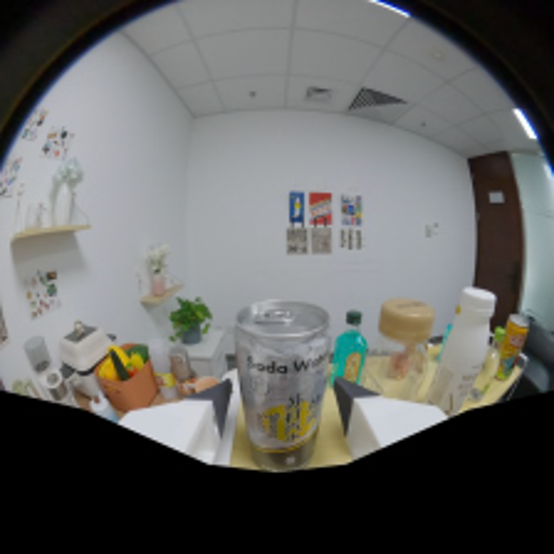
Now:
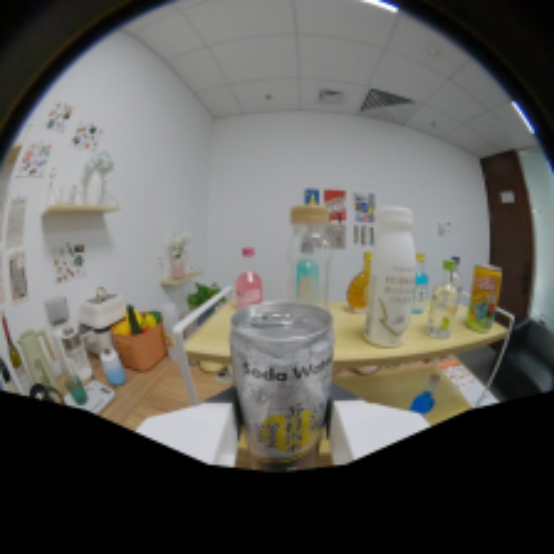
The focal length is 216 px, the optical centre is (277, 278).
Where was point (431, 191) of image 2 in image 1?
[419, 192]
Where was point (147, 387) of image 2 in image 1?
hidden
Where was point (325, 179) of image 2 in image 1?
[311, 180]
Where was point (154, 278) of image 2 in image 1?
[133, 296]
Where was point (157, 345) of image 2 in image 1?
[147, 384]
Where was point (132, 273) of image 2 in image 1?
[109, 295]
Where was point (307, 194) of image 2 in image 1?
[292, 197]
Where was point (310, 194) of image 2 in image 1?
[295, 197]
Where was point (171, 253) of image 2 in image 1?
[150, 268]
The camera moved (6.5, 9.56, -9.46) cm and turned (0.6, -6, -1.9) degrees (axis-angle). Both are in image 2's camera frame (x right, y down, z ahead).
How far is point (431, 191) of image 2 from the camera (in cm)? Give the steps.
Match in image 1: (419, 192)
Lens distortion: too large to triangulate
Depth by eye ≈ 175.4 cm
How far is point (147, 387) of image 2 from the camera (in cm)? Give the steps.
Match in image 1: hidden, so can't triangulate
Depth by eye ≈ 52.9 cm
